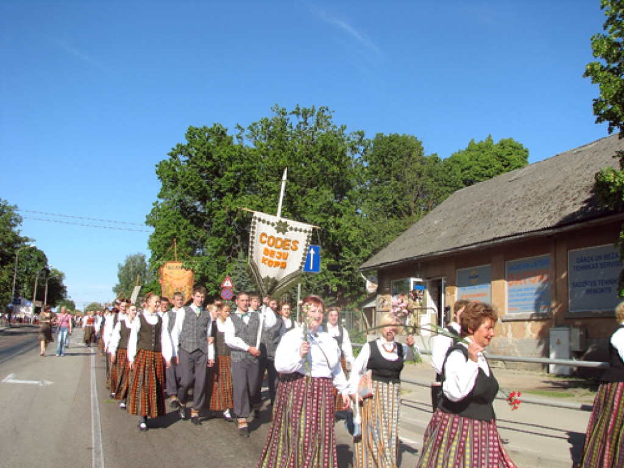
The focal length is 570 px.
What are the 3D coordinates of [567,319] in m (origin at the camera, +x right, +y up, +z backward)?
(6.35, -2.11, -14.27)

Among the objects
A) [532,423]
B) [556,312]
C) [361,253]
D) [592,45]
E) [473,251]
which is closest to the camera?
[532,423]

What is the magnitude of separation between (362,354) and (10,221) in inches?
2456

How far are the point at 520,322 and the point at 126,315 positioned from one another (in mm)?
10533

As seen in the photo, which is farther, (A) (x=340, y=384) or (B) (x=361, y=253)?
(B) (x=361, y=253)

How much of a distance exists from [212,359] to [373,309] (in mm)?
20749

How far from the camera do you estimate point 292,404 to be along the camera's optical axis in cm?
499

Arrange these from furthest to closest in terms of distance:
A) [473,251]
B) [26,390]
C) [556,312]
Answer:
[473,251] > [556,312] > [26,390]

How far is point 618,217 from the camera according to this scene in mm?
12188

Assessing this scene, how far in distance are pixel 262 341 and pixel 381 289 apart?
16.1 metres

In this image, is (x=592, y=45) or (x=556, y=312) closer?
(x=592, y=45)

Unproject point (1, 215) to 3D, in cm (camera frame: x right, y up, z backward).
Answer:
(-3026, 181, -5600)

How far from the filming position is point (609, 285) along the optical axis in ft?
43.9

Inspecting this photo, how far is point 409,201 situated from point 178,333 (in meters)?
25.5

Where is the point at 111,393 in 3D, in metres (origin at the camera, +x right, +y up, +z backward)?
(-4.01, -3.20, -11.52)

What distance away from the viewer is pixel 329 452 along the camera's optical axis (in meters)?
4.90

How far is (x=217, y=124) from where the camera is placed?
38.1m

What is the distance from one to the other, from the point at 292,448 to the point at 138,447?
9.53 ft

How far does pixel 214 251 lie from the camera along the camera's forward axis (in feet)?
115

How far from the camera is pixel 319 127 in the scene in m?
40.1

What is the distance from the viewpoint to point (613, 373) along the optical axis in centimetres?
514

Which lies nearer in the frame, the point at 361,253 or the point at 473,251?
the point at 473,251

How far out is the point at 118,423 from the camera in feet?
27.9
